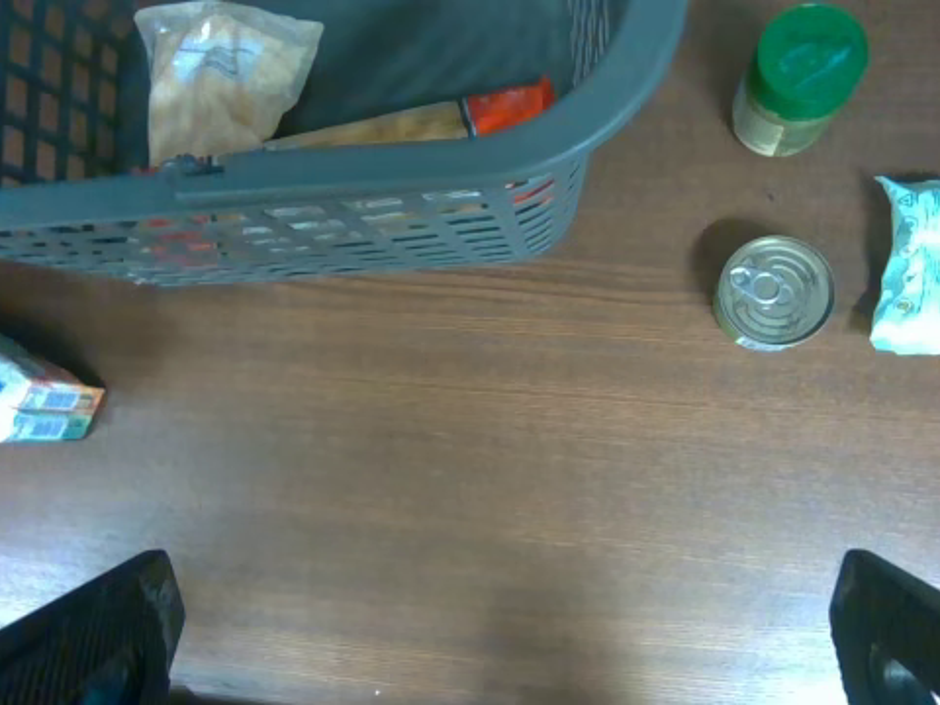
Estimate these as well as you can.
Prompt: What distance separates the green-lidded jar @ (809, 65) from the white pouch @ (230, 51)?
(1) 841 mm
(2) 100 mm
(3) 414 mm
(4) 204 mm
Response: 3

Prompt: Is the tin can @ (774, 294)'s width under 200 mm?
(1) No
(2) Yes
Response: 2

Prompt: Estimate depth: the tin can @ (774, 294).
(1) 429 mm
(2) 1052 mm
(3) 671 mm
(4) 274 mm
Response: 1

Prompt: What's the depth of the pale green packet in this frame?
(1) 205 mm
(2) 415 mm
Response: 2

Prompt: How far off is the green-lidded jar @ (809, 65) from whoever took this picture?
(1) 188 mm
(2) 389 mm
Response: 2

